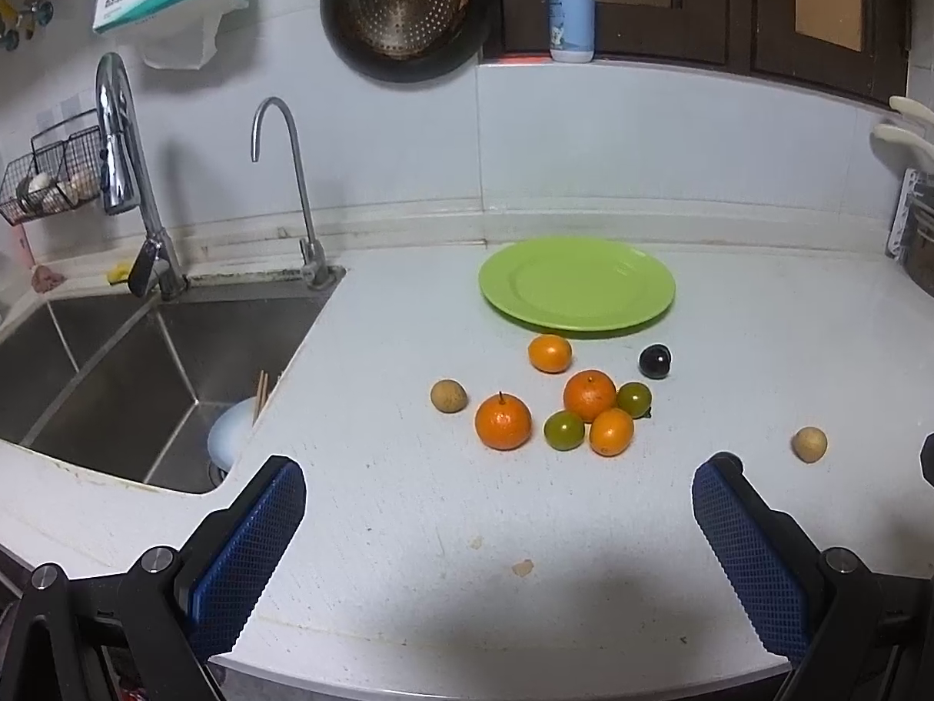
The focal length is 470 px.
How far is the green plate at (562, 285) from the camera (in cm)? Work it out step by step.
Physical size ≈ 21.5 cm
Edges: (480, 285), (674, 285)
Size in the image = 674 − 480 = 194 px
Depth = focal length × physical size ÷ size in the image = 470 × 21.5 ÷ 194 = 52.1 cm
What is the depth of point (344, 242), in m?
0.652
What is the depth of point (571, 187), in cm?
62.1
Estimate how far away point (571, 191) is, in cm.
62.4
